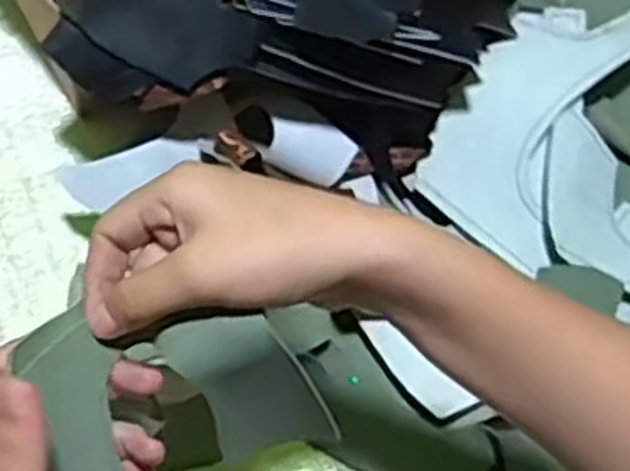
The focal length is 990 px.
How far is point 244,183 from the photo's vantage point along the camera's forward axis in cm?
36.7

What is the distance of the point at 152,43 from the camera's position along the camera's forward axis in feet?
1.682

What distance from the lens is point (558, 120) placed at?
0.586 m

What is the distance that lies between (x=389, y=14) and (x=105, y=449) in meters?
0.262

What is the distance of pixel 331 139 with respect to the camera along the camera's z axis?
0.599m

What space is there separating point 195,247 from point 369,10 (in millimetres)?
215

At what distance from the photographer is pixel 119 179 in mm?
562

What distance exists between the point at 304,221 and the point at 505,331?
8.3 centimetres

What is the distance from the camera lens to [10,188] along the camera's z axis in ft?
2.015

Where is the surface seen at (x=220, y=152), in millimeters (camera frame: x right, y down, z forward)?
(-52, -46, 546)

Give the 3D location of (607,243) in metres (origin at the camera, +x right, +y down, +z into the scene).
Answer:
(0.171, 0.005, 0.593)

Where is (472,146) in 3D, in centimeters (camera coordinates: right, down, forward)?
(9.3, -5.3, 59.2)

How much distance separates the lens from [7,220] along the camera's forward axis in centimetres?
60.6

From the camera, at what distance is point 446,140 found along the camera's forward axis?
23.45 inches

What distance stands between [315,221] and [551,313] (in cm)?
9.1

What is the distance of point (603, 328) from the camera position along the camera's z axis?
36.4 centimetres

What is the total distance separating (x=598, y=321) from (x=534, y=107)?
0.248 m

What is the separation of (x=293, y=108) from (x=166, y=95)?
0.081 metres
